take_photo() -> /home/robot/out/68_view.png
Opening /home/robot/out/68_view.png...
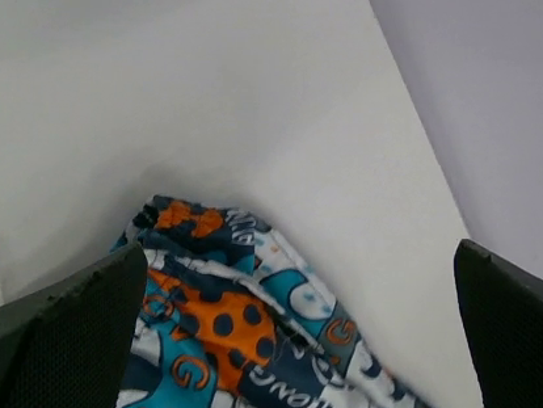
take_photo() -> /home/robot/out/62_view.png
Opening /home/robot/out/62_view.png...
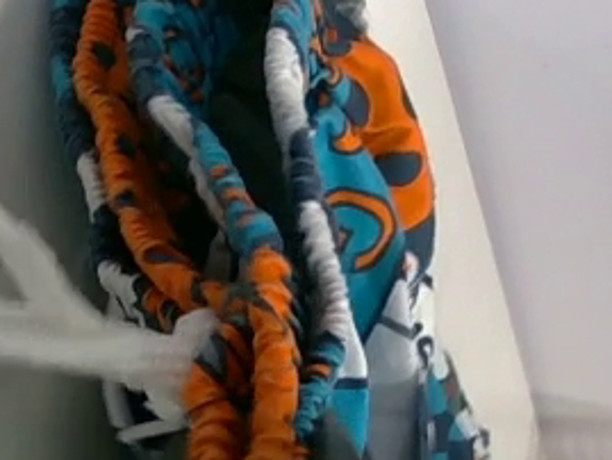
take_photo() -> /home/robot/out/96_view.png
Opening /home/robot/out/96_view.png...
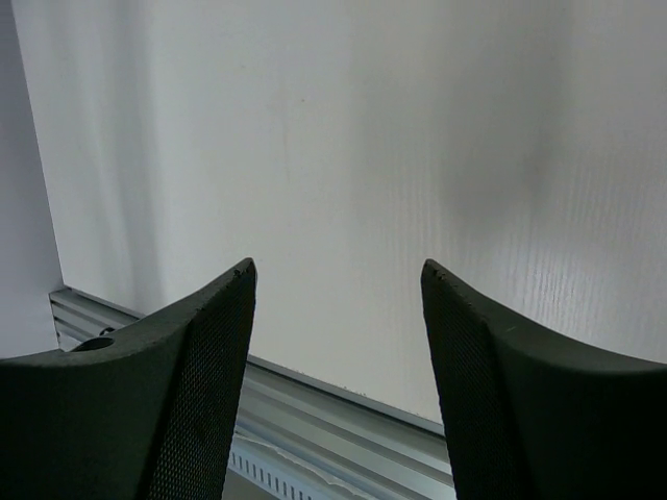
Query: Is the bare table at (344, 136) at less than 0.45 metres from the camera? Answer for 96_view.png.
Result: yes
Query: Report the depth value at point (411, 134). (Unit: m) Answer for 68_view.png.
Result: 0.374 metres
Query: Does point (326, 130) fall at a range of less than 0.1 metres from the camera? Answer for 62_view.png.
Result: no
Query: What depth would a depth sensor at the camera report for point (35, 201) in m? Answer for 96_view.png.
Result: 0.638 metres
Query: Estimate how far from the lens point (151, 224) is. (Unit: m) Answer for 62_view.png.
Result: 0.150 metres
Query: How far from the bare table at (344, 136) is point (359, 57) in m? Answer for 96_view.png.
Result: 0.057 metres
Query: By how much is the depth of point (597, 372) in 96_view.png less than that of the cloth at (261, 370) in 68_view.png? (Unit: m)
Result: 0.226 metres
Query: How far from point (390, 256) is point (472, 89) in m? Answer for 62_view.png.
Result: 0.278 metres
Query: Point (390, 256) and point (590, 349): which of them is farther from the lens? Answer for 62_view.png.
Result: point (590, 349)
